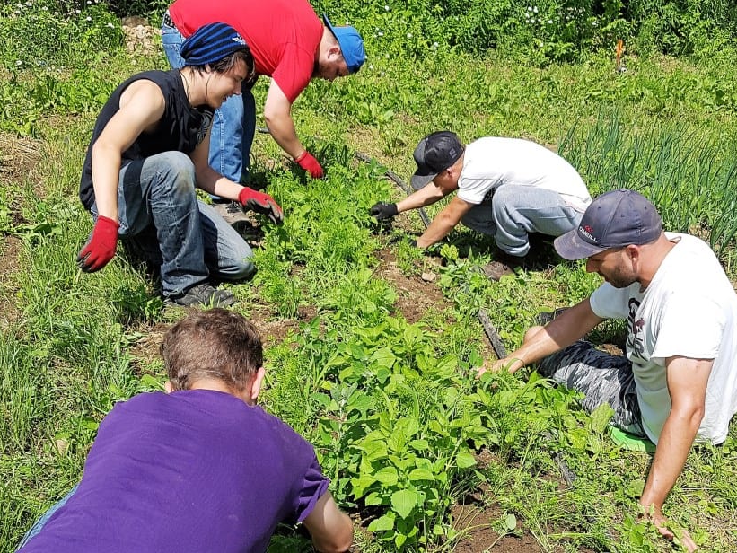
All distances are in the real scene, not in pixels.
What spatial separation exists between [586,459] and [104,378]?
6.95 feet

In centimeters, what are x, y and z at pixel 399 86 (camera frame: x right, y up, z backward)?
(30, 185, -723)

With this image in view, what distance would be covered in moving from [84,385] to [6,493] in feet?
2.22

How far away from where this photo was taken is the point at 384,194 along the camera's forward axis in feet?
15.9

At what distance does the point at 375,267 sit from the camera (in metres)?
4.45

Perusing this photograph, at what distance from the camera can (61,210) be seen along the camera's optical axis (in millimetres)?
4490

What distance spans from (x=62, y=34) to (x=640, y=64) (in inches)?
270

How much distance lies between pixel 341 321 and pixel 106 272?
128 centimetres

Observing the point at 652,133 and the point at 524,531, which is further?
the point at 652,133

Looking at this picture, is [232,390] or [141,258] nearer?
[232,390]

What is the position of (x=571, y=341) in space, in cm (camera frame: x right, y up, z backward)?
(95, -31, -346)

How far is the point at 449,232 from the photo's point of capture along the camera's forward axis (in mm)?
4838

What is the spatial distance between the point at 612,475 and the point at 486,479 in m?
0.54

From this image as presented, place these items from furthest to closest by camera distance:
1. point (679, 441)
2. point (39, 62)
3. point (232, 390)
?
point (39, 62)
point (679, 441)
point (232, 390)

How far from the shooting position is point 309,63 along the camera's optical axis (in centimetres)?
455

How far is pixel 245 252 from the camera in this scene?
4.29m

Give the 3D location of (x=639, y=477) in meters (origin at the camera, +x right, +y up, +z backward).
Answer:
(1.14, -0.85, -3.10)

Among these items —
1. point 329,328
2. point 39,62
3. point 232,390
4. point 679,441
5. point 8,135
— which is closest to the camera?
point 232,390

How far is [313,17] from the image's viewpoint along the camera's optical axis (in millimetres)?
4620

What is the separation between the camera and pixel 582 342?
3747 mm

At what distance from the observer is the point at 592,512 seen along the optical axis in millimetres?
2841

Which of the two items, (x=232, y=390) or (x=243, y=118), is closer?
(x=232, y=390)

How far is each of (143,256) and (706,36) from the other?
30.2ft
